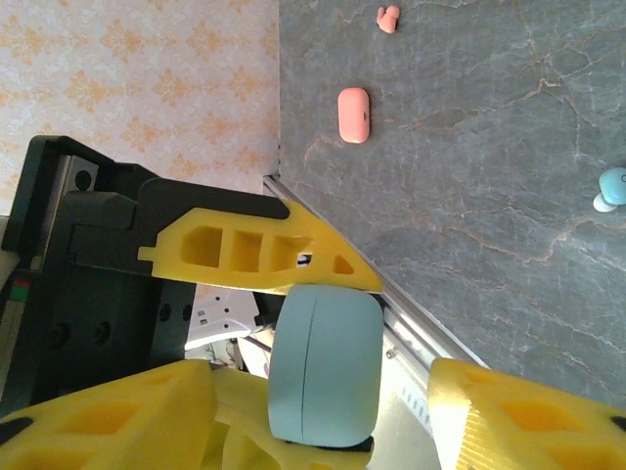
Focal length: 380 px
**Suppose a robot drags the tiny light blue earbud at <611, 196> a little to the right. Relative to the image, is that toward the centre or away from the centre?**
away from the centre

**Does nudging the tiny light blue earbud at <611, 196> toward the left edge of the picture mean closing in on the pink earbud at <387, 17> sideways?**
yes

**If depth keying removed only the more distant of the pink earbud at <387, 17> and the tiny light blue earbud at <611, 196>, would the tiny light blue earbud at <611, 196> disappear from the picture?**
no

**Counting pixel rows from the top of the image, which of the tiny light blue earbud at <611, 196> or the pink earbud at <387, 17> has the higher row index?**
the tiny light blue earbud

